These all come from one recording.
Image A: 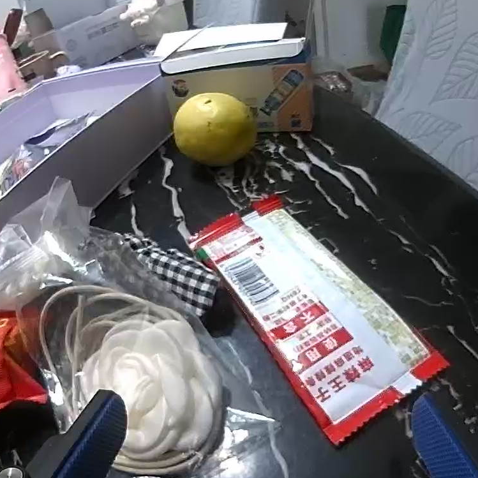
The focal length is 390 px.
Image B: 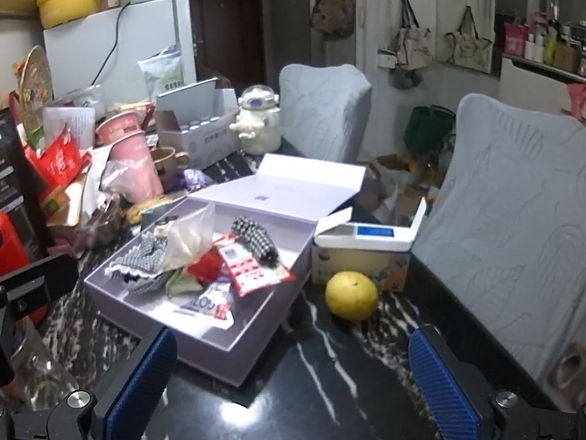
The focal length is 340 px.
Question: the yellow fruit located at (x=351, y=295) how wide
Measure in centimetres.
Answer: 6 centimeters.

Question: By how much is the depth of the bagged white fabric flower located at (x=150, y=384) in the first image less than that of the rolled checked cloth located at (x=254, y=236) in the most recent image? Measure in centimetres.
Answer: 23 centimeters.

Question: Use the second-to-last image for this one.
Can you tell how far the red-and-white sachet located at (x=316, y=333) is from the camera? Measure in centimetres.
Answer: 16 centimeters.

